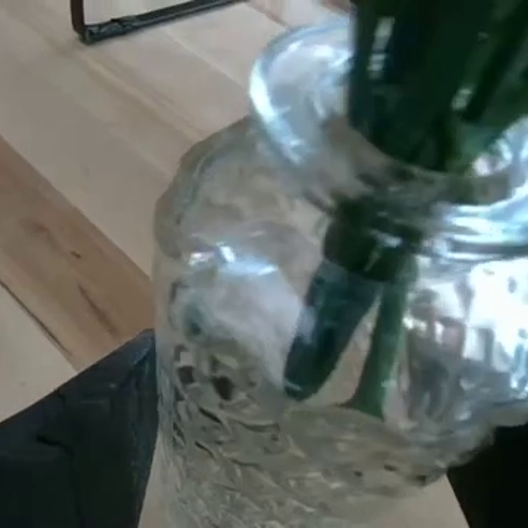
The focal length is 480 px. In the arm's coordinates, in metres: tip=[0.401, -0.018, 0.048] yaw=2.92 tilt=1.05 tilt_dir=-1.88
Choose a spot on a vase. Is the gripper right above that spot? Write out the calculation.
Vase: pixel (280, 459)
Spot straight below the gripper: (255, 439)
Offset right in the image ≈ -0.009 m, ignoring height (the point only appears right of the landing spot because of the viewpoint)
Offset up in the image ≈ -0.032 m
Image right, in the arm's axes = (cos(yaw), sin(yaw)) = (cos(2.92), sin(2.92)) = (-0.976, 0.220)
Image up, in the arm's axes = (-sin(yaw), cos(yaw)) = (-0.220, -0.976)
Move = offset right · image right + offset up · image up = -0.009 · (-0.976, 0.220) + (-0.032) · (-0.220, -0.976) = (0.016, 0.029) m
Target = tip + move = (0.401, -0.018) + (0.016, 0.029) = (0.417, 0.011) m
Distance to move = √(0.016² + 0.029²) = 0.033 m
Lined up (within 0.02 m)? 0.033 ≥ 0.02, so no
